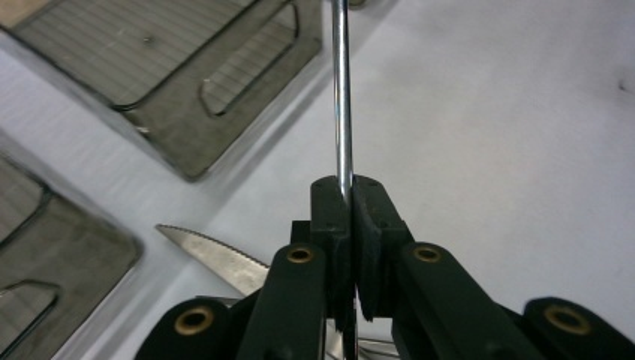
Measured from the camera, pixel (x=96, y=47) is 26.9 cm away.
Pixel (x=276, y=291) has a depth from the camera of 6.0 cm.
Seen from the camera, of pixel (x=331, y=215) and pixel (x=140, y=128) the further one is pixel (x=140, y=128).
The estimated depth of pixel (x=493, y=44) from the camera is 24.8 cm.
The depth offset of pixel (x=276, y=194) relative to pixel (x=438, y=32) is -5.5 cm.
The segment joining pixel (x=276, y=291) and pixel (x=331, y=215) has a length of 2.9 cm.
